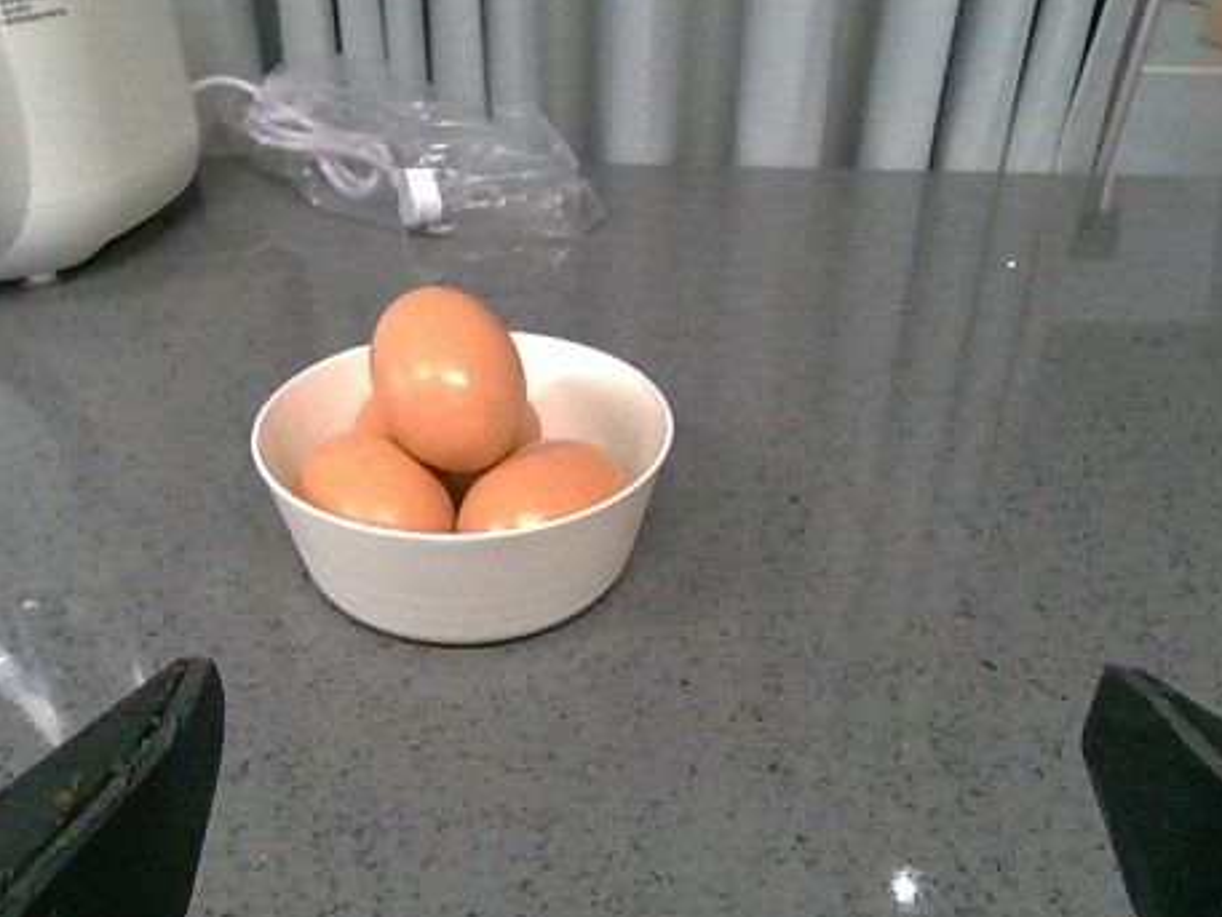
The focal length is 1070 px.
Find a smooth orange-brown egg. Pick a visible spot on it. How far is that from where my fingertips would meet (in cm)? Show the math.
Where the fingertips would meet: pixel (632, 695), depth ≈ 10.0 cm
Smooth orange-brown egg: pixel (362, 477), depth ≈ 28.8 cm
Forward = object depth − fingertip depth = 28.8 − 10.0 = 18.8 cm
Right of the fingertips ≈ -5.8 cm
Down from the fingertips ≈ -1.7 cm
Total distance = √(forward² + right² + down²) = √(18.8² + (-5.8)² + (-1.7)²) = 19.7 cm
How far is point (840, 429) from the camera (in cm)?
40.1
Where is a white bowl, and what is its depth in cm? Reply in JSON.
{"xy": [445, 589], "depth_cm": 27.2}
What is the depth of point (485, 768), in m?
0.256
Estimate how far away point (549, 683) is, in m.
0.282
